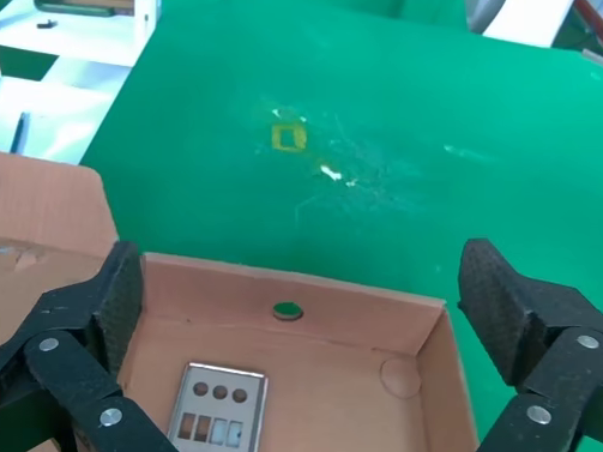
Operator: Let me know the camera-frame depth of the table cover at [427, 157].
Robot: 48.2cm.
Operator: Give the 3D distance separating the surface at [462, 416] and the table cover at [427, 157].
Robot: 27.2cm.
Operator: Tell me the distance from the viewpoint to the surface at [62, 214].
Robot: 26.6cm.
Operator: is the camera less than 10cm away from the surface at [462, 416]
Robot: No.
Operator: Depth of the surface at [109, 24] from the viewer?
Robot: 140.2cm.
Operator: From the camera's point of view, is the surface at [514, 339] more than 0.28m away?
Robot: No.
